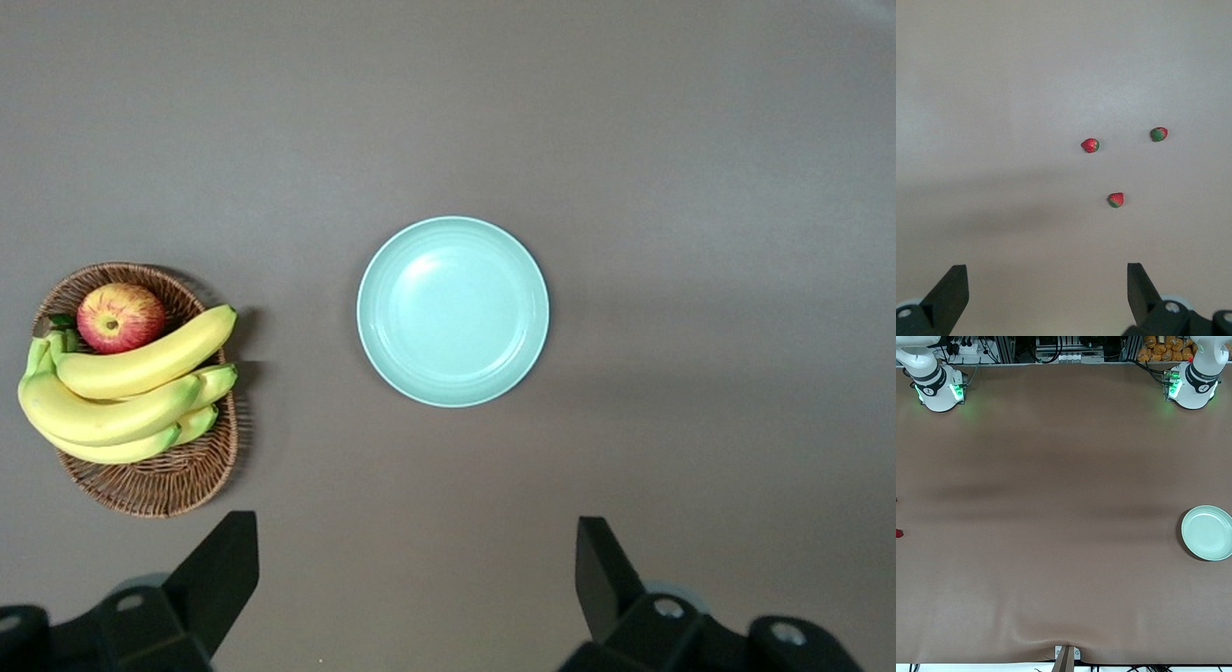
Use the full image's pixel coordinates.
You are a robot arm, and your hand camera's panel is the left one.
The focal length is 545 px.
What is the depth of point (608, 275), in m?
0.577
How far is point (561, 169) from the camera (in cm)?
56.0
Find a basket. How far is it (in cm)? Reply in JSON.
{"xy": [154, 490], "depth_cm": 61.0}
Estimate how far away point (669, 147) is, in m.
0.555
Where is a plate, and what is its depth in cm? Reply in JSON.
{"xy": [453, 309], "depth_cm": 58.1}
